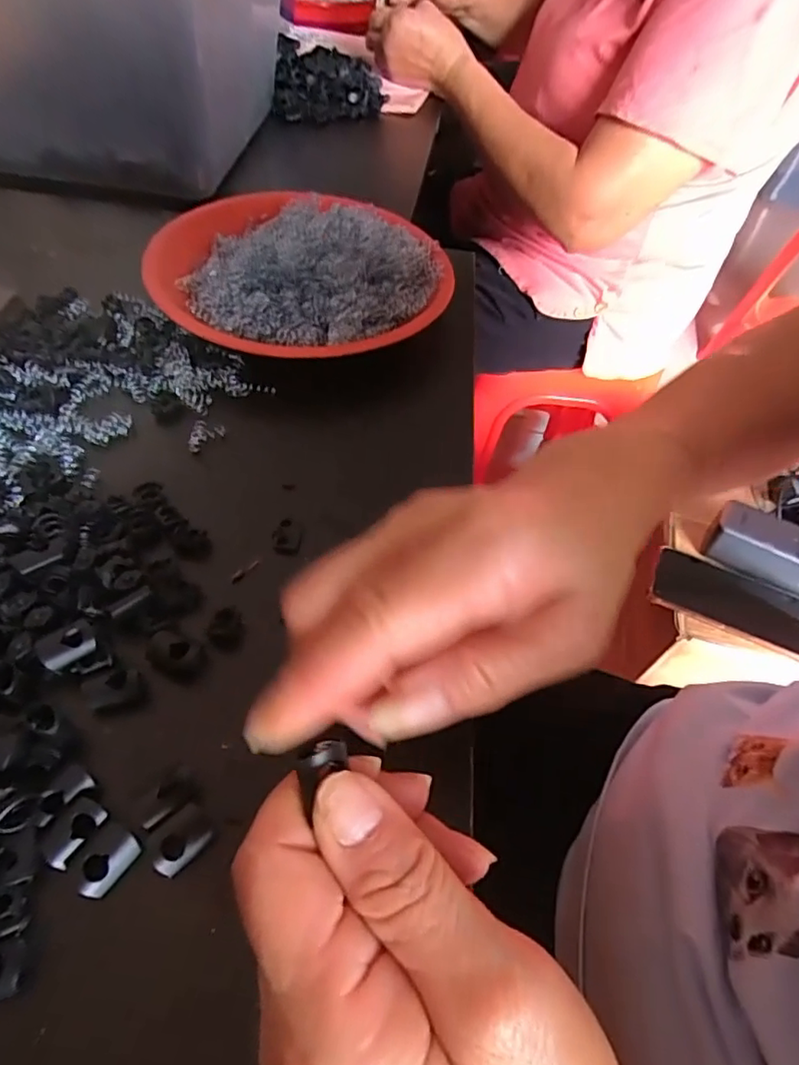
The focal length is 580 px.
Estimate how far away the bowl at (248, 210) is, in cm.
38.2
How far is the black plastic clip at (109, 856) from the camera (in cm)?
18.6
